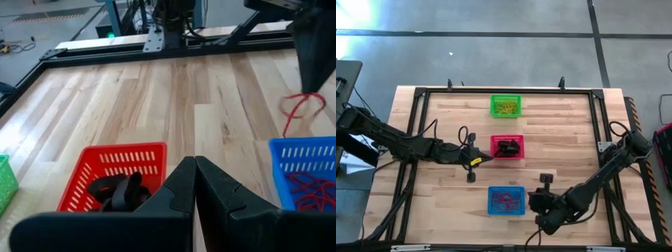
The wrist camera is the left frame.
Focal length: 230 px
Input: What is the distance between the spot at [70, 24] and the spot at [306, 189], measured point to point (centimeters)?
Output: 446.5 cm
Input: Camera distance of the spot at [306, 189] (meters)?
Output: 0.269 m
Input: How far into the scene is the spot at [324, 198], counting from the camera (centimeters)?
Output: 25.2 cm
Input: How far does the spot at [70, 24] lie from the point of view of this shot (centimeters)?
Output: 391.5 cm
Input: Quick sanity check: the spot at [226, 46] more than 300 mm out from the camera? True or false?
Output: true
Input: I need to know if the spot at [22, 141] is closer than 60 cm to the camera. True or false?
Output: true
